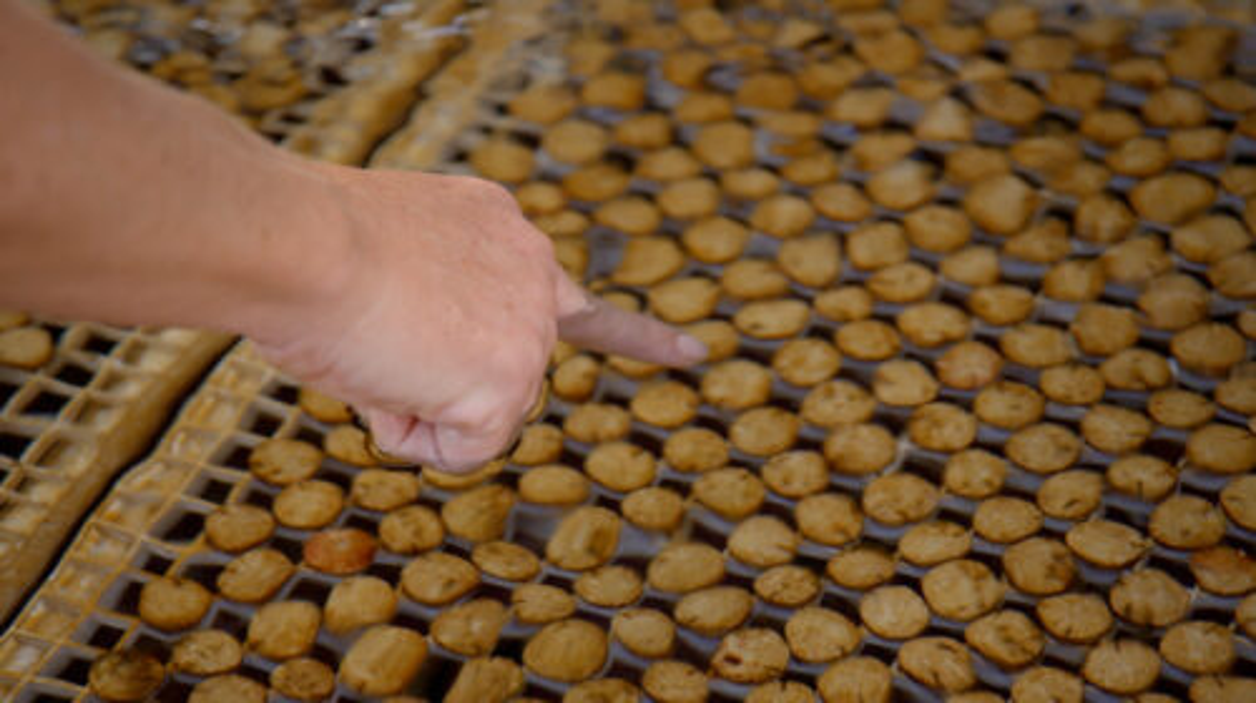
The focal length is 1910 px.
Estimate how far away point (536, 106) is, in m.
1.02
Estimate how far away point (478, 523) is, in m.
0.82
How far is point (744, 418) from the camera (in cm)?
85.9
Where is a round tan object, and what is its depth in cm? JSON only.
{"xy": [566, 651], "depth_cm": 77.5}
